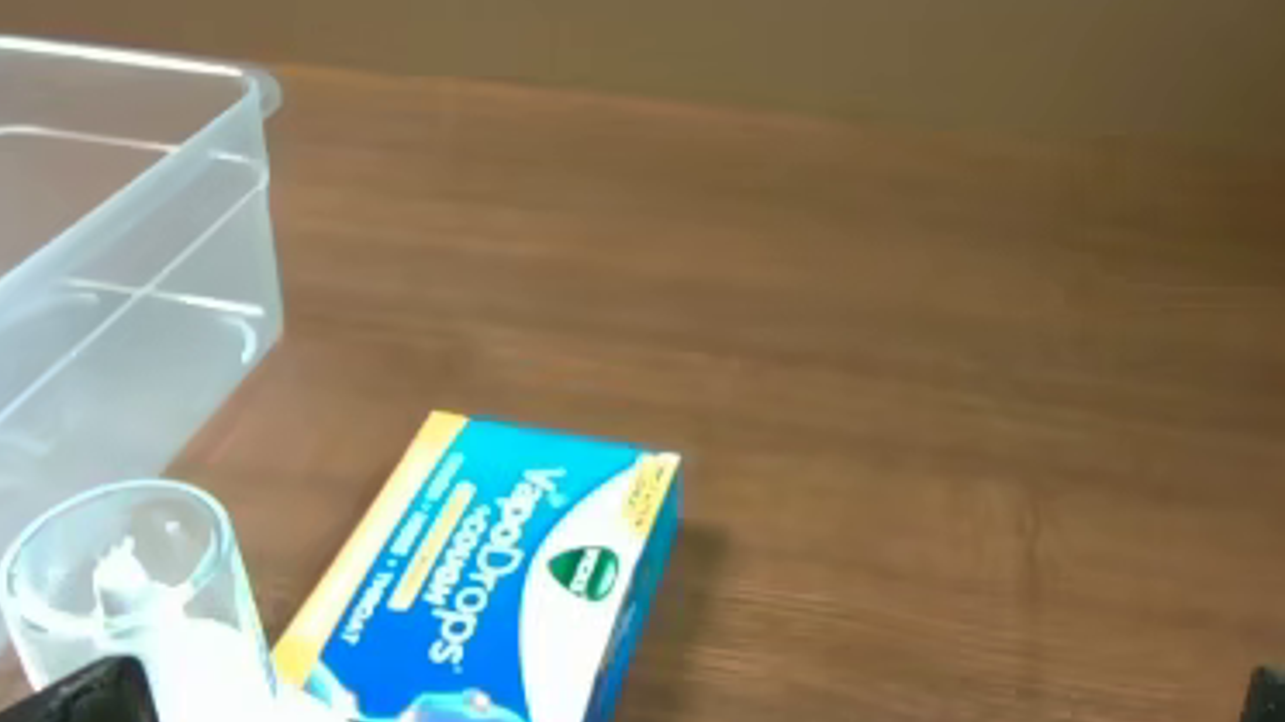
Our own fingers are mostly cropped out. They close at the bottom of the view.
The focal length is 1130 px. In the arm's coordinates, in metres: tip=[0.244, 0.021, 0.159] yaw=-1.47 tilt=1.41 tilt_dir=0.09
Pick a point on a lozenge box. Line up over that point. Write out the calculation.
Lozenge box: pixel (474, 616)
Where the gripper would land: below the picture
Error right in the picture ≈ -0.055 m
Error up in the picture ≈ 0.132 m
Picture right, in the arm's axes = (cos(yaw), sin(yaw)) = (cos(-1.47), sin(-1.47)) = (0.101, -0.995)
Picture up, in the arm's axes = (-sin(yaw), cos(yaw)) = (0.995, 0.101)
Move = error right · picture right + error up · picture up = -0.055 · (0.101, -0.995) + 0.132 · (0.995, 0.101) = (0.126, 0.068) m
Goal = tip + move = (0.244, 0.021) + (0.126, 0.068) = (0.370, 0.089) m
Length of the move = √(0.126² + 0.068²) = 0.143 m
Lined up already (within 0.02 m)? 0.143 ≥ 0.02, so no
